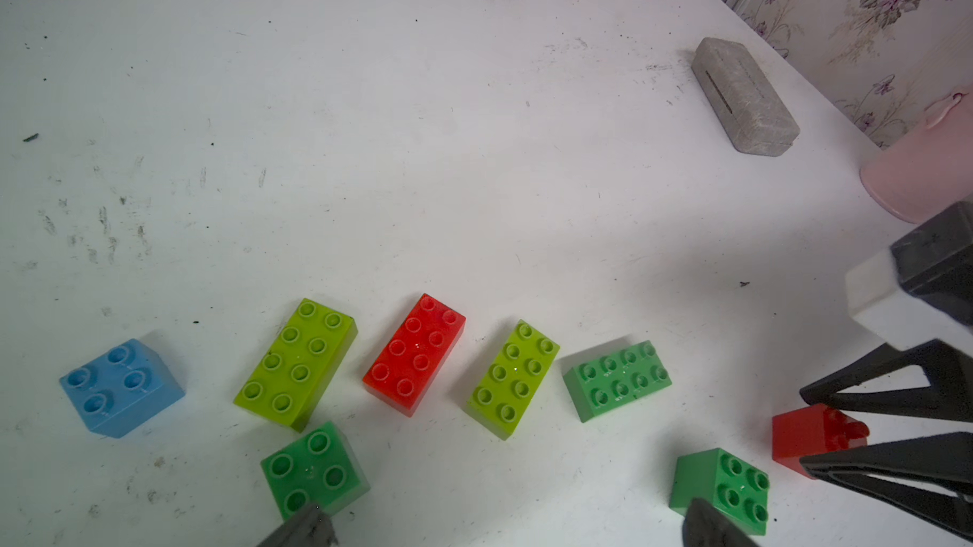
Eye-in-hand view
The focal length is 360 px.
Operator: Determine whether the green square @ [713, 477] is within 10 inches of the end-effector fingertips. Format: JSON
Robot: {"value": true}
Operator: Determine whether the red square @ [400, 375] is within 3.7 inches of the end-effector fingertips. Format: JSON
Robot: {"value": false}
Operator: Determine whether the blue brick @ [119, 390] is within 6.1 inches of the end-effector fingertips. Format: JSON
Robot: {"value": false}
